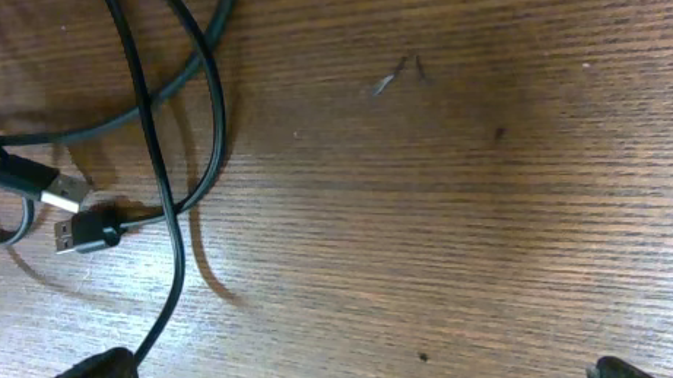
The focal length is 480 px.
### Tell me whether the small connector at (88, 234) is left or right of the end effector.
left

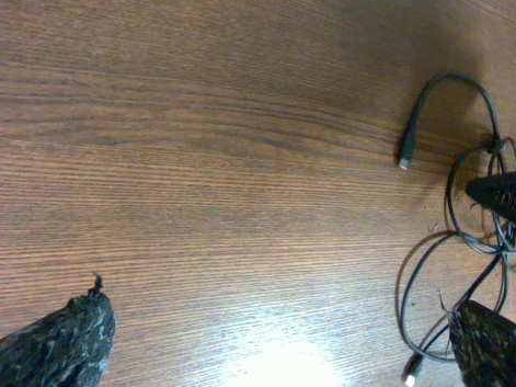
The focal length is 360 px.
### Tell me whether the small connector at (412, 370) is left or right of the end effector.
right

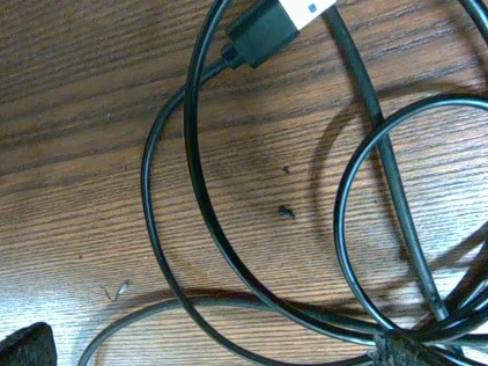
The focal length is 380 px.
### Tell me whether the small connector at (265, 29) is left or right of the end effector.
right

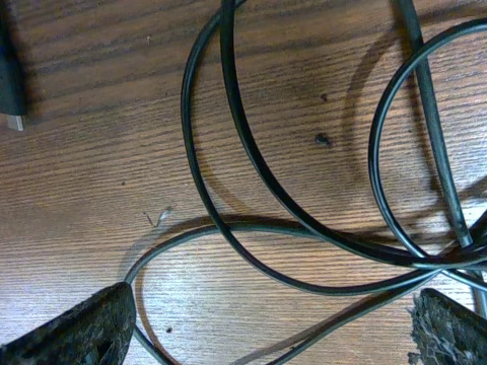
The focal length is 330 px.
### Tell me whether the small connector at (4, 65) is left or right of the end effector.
left

